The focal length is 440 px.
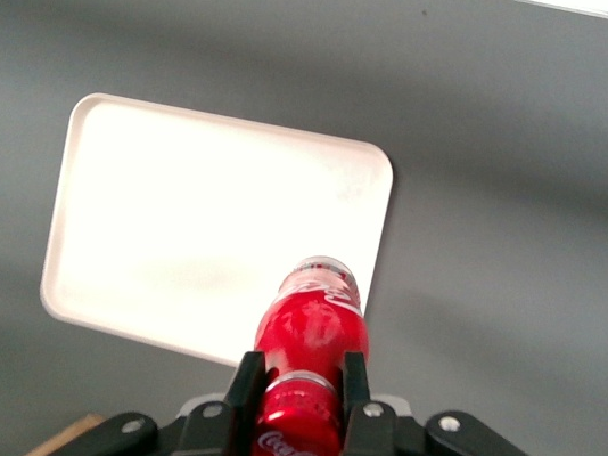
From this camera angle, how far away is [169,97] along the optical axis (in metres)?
0.493

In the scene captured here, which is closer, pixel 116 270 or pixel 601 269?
pixel 601 269

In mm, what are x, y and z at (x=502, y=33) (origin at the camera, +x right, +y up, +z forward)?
(205, 200, 439)

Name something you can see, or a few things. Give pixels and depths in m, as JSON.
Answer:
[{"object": "tray", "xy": [183, 238], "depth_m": 0.493}, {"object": "bottle", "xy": [312, 333], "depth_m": 0.154}]

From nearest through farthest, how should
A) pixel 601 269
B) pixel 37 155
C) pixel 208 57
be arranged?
pixel 601 269
pixel 208 57
pixel 37 155

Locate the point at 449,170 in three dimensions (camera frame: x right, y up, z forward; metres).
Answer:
(0.151, 0.060, 0.449)

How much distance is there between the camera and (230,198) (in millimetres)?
484

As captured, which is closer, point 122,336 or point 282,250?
point 282,250

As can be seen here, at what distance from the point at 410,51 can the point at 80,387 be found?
526 millimetres

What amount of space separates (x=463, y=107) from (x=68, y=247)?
1.525 ft

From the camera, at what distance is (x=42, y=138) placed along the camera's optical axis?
0.517 meters

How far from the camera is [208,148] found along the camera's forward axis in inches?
19.17

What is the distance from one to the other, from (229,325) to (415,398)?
214mm

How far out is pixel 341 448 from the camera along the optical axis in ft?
0.392

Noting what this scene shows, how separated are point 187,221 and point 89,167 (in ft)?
0.433

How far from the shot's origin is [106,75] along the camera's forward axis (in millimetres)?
504

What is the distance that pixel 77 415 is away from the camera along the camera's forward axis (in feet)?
1.699

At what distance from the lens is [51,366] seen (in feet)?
1.710
